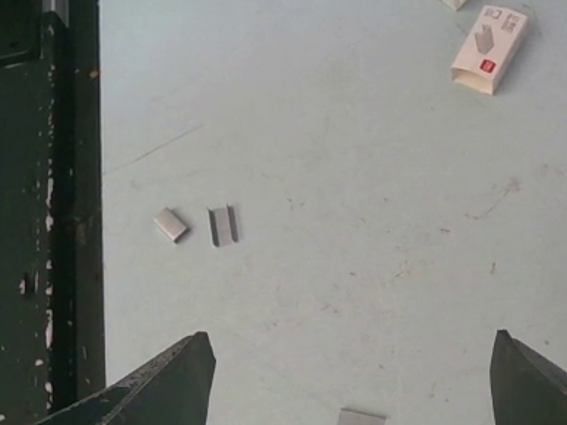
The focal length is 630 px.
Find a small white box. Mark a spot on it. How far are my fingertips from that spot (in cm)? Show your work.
Where the fingertips would meet: pixel (349, 352), depth ≈ 14.9 cm
Small white box: pixel (499, 28), depth ≈ 40.8 cm
Forward = object depth − fingertip depth = 40.8 − 14.9 = 25.9 cm
Right of the fingertips ≈ 9.5 cm
Down from the fingertips ≈ -18.1 cm
Distance = √(forward² + right² + down²) = √(25.9² + 9.5² + (-18.1)²) = 33.0 cm
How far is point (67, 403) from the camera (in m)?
0.39
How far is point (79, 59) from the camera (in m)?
0.47
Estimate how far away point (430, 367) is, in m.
0.36
